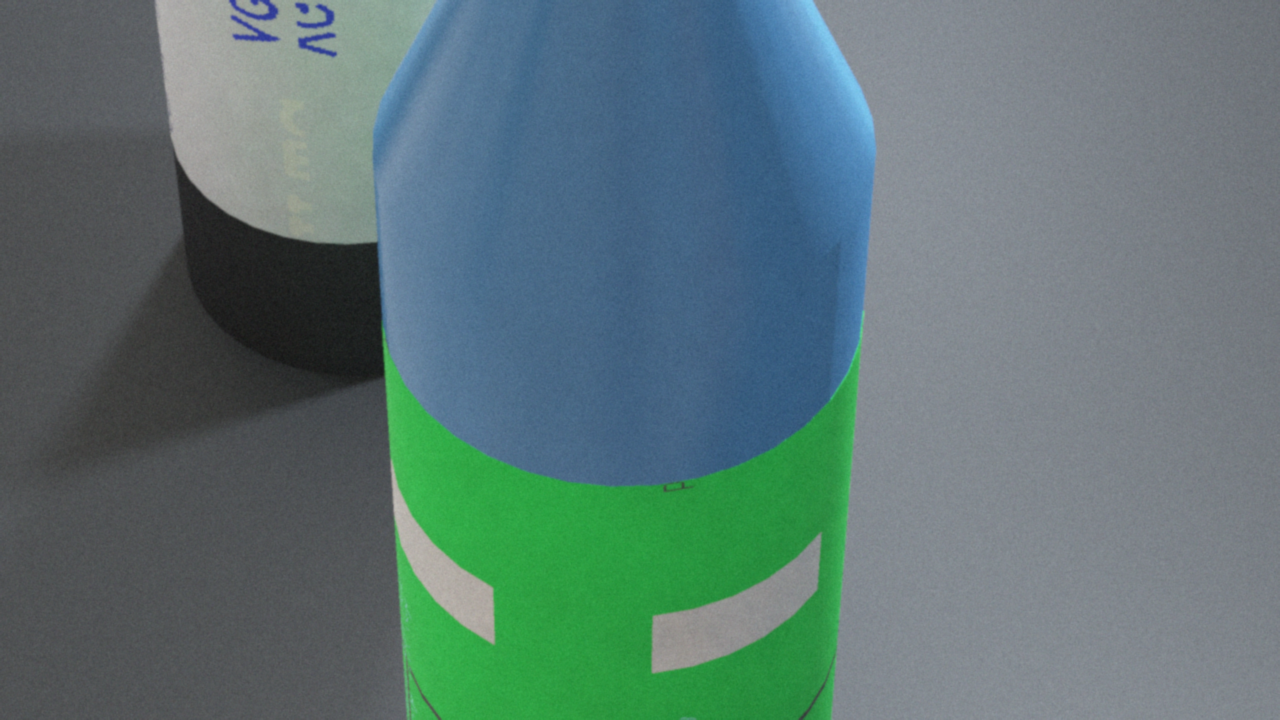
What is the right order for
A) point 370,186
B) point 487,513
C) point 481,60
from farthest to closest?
point 370,186 → point 487,513 → point 481,60

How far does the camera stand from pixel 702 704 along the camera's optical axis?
599 millimetres

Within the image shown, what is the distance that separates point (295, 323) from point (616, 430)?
0.750 ft

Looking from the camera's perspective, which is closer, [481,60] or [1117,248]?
[481,60]

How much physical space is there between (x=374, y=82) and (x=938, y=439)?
143mm

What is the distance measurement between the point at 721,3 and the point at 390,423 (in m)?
0.111

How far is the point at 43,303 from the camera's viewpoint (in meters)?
0.785

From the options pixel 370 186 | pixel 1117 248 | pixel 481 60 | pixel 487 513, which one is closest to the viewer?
pixel 481 60

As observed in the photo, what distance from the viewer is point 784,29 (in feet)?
1.719

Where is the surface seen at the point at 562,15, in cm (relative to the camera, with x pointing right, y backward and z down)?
(-1.1, -51.0, -4.8)

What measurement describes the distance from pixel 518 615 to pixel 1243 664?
197 millimetres

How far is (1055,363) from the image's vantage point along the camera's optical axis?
77.6 cm

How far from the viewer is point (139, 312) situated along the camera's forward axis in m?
0.783

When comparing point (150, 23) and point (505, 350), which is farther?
point (150, 23)

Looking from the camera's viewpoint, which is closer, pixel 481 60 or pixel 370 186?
pixel 481 60

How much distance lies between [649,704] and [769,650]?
0.071 ft

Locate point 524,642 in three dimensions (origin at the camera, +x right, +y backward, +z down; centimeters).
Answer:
(-1.9, -58.8, 4.5)

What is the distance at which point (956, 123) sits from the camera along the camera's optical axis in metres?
0.824

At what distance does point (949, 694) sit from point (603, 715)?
0.137 m

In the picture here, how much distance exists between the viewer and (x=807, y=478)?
1.882ft

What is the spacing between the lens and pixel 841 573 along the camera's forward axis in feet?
2.024

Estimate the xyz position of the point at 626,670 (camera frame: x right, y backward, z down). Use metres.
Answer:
(-0.002, -0.588, 0.050)

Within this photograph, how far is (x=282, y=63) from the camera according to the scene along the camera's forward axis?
0.706 meters
